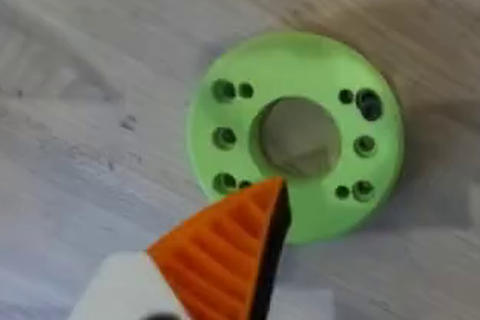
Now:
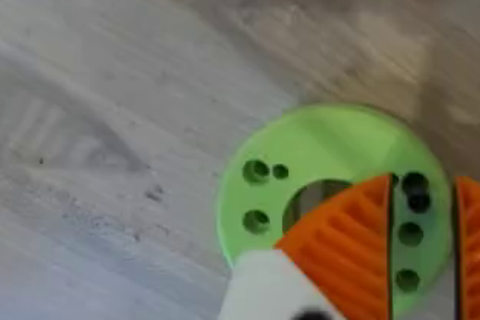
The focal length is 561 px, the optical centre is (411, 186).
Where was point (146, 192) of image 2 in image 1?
[120, 121]
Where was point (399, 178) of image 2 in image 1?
[353, 93]
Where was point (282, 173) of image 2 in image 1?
[248, 93]
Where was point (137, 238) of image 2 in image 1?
[111, 167]
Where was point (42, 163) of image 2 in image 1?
[20, 95]
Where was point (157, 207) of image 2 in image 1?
[130, 136]
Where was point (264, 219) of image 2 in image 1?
[231, 138]
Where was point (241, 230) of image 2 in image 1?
[211, 149]
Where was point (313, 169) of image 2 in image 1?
[275, 87]
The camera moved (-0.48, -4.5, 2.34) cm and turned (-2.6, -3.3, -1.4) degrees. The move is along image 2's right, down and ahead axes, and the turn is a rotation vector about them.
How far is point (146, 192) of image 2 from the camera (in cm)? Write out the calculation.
Same point in image 1: (120, 121)
Lens distortion: small
Corrected for the turn = (120, 121) rotated by (2.6, 3.3, 1.4) degrees = (160, 91)
Parallax in y = 91 - 192 = -101 px
Pixels from centre = 91 - 186 = -95 px
Depth = (focal length * move down - pixels from centre * move ahead) / parallax = (561 * (-4.5) - (-95) * 2.34) / (-101) = (-2524.5 - (-222.3)) / (-101) = -2302.2 / (-101) = 22.8 cm
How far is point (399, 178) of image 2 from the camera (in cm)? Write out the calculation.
Same point in image 1: (353, 93)
Lens distortion: small
Corrected for the turn = (353, 93) rotated by (2.6, 3.3, 1.4) degrees = (388, 66)
Parallax in y = 66 - 178 = -112 px
Pixels from centre = 66 - 186 = -120 px
Depth = (focal length * move down - pixels from centre * move ahead) / parallax = (561 * (-4.5) - (-120) * 2.34) / (-112) = (-2524.5 - (-280.8)) / (-112) = -2243.7 / (-112) = 20.0 cm
